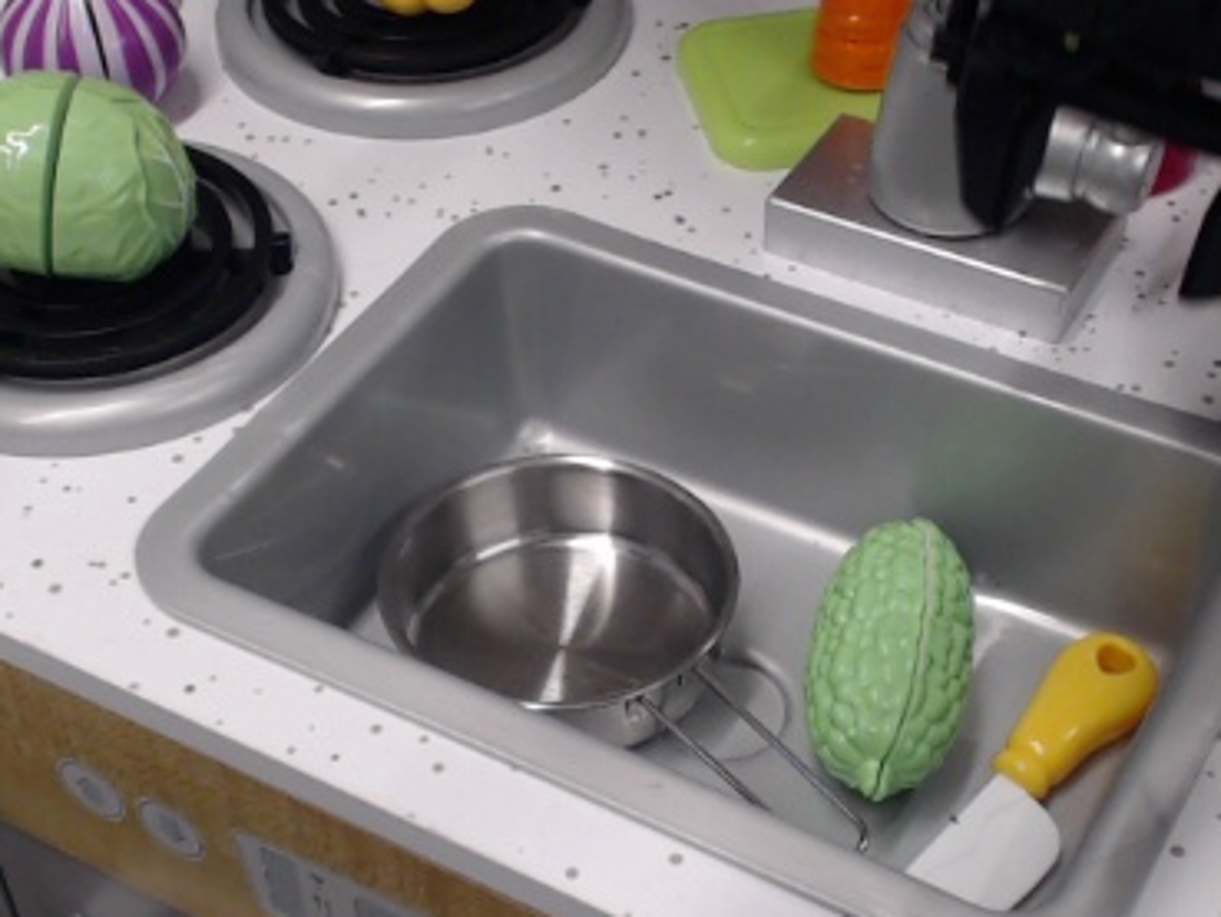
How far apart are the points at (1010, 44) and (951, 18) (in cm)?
1.8
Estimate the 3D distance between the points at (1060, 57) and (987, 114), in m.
0.020
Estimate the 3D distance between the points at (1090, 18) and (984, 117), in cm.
3.5
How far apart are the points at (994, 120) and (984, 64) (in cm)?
1.5
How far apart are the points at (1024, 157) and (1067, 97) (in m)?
0.029
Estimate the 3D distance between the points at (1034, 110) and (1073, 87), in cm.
2.1
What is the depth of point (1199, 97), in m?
0.450
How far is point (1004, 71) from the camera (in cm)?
45.2
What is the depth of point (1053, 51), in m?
0.459
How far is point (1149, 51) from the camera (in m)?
0.431
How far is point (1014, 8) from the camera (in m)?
0.444
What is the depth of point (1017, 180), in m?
0.493
